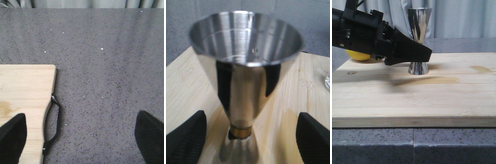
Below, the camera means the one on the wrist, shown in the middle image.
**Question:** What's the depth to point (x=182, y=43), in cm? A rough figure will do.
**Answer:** 32 cm

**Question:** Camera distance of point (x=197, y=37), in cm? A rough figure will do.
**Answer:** 7 cm

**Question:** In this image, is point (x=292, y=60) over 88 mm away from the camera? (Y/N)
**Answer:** N

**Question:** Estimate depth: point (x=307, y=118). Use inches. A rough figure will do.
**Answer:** 4 in

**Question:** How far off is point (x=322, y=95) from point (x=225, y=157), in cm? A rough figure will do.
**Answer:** 14 cm

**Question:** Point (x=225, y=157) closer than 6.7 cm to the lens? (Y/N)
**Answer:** N

